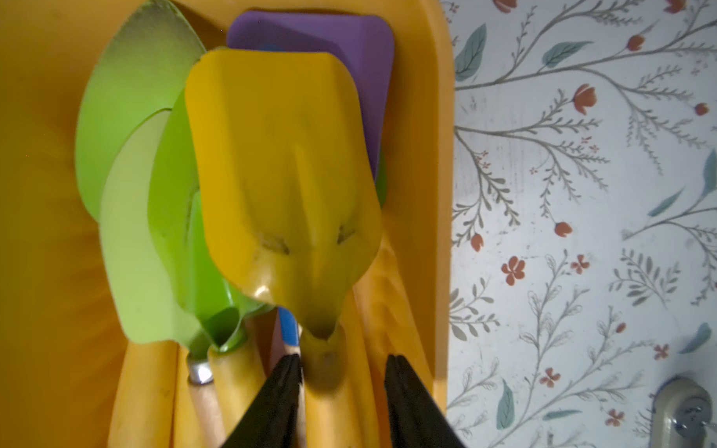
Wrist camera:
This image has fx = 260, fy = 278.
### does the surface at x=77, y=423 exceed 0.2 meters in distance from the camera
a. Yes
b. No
b. No

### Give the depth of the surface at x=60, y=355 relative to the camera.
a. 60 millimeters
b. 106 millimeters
b. 106 millimeters

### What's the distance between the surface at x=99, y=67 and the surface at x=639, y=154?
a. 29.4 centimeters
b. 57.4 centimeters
a. 29.4 centimeters

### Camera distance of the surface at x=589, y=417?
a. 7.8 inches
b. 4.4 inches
a. 7.8 inches

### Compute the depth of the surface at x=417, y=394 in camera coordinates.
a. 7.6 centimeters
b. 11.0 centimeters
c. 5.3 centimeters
a. 7.6 centimeters

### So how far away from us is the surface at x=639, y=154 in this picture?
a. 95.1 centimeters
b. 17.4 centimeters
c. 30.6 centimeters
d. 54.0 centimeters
b. 17.4 centimeters

